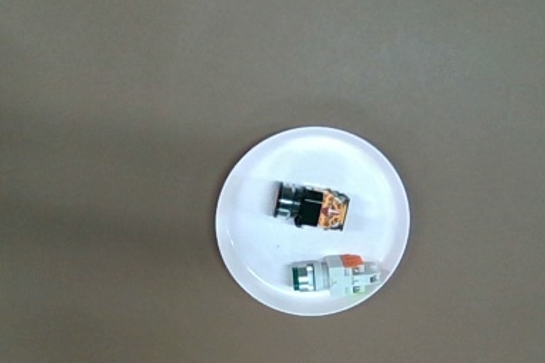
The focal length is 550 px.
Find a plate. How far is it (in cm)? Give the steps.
Position in the image: (261, 245)
Opposite edges: (217, 221), (409, 221)
Span in pixels = 409 - 217 = 192 px
Actual span ≈ 18.4 cm
Distance = focal length · actual span / span in pixels = 550 · 18.4 / 192 = 52.7 cm
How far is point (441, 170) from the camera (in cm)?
53.1
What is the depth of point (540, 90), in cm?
51.5
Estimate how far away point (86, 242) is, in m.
0.541
